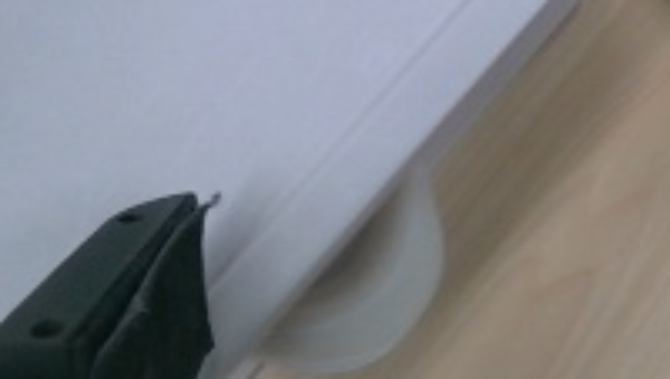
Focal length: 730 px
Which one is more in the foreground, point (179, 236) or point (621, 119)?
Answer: Point (179, 236)
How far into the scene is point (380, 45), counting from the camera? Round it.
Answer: 12 cm
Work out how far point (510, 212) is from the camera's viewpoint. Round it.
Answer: 28 cm
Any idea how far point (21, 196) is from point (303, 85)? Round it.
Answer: 5 cm
